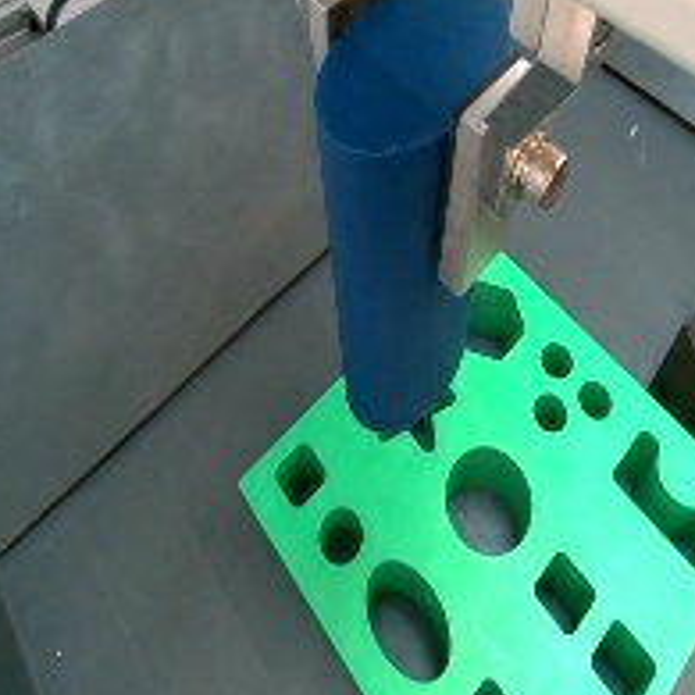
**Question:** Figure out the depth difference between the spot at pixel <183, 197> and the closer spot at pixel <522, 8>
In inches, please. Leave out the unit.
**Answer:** 12.6

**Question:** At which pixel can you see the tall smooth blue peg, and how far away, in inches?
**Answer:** <390, 226>, 5.0 in

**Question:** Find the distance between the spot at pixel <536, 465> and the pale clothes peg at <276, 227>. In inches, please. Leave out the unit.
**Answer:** no pale clothes peg in this image

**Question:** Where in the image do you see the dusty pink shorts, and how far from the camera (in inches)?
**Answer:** no dusty pink shorts visible

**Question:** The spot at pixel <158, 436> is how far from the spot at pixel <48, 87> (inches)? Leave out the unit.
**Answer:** 7.7

